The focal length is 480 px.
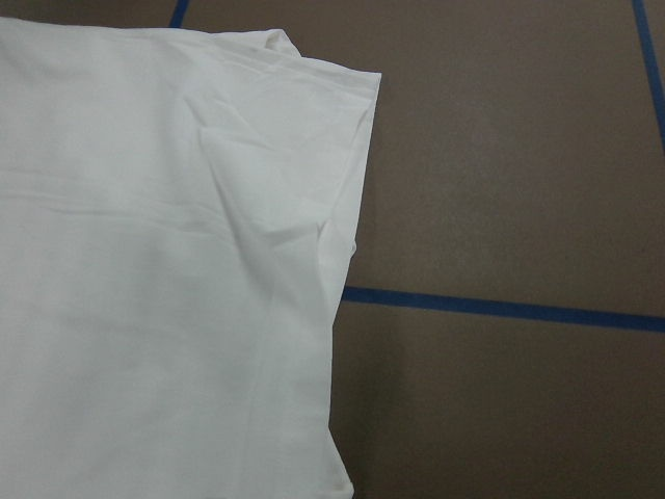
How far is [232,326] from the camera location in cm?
29.0

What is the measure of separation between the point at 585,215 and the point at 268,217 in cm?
21.6

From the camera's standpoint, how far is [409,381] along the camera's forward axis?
0.281 meters

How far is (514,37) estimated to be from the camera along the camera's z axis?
0.404 meters

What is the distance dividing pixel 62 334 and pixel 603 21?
482mm

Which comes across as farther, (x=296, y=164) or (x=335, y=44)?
(x=335, y=44)

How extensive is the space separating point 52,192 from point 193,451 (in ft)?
0.654

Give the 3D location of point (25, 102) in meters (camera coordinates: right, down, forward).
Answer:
(-0.237, -0.112, 0.368)

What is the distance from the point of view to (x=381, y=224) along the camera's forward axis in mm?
327

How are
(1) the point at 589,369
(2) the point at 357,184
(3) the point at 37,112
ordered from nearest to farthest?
(1) the point at 589,369, (2) the point at 357,184, (3) the point at 37,112

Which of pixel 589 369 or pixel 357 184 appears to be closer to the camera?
pixel 589 369

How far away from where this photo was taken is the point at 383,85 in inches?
14.96

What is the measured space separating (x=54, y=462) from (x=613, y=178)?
0.397 m

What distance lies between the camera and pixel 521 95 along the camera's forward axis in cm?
37.6

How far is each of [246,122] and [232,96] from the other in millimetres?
29

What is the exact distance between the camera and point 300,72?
1.236ft

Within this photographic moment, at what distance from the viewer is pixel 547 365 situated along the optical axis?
0.285 metres

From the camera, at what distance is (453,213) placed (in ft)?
1.083

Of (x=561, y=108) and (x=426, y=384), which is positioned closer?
(x=426, y=384)

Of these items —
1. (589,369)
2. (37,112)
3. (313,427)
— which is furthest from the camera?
(37,112)

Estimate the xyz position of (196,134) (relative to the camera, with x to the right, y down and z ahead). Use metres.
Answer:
(-0.102, -0.084, 0.358)

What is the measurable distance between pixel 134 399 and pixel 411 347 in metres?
0.163

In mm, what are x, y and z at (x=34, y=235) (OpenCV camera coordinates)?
(-196, -8, 315)
